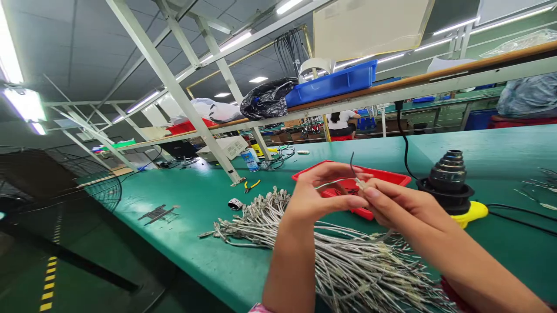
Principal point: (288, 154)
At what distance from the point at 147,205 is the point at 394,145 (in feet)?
6.142

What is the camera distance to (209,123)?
68.5 centimetres

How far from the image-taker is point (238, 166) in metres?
1.299

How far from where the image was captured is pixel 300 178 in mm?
183

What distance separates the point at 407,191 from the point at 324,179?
9.1 centimetres

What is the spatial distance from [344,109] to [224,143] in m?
1.377

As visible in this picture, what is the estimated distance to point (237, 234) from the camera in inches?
17.28

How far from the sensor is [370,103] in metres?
0.353

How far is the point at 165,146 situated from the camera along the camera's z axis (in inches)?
73.92

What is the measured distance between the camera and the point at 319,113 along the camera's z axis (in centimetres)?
41.7

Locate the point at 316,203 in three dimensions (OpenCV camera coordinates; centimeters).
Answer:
(3.0, 7.0, 14.8)

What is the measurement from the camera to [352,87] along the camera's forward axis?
32.9cm

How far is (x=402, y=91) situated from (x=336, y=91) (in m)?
0.147

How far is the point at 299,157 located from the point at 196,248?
0.848m

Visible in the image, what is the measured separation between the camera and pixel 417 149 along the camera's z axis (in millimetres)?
844

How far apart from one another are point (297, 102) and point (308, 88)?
0.180 ft

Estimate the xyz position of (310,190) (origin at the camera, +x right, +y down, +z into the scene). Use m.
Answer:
(0.025, 0.058, 0.168)

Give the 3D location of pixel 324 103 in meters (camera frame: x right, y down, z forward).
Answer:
(0.099, -0.196, 0.389)
